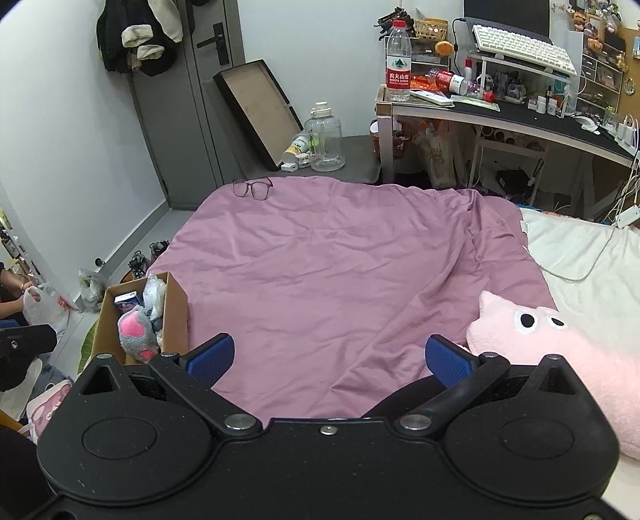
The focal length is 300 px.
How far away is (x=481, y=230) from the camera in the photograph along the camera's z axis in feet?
2.009

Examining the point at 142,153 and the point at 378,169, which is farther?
the point at 142,153

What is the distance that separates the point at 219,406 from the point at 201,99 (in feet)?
5.150

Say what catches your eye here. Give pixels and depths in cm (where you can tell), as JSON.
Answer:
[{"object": "pink plush pig", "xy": [561, 349]}, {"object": "bed", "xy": [340, 272], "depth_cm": 56.9}]

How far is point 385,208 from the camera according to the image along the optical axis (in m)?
0.698

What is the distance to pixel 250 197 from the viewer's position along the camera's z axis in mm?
806

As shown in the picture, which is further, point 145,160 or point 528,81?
point 145,160

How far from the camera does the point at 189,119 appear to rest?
4.331 feet

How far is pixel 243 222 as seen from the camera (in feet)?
2.368

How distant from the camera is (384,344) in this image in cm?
42.3

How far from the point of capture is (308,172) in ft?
3.196

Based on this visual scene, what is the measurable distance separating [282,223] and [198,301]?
275mm

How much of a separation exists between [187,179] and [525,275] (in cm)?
174.3

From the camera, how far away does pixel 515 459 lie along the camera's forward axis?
39 millimetres

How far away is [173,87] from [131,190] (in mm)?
645

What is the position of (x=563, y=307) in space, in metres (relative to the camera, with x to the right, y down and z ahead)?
(0.467, 0.086, 0.455)

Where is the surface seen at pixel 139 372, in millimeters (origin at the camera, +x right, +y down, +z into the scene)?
(-59, 34, 76)
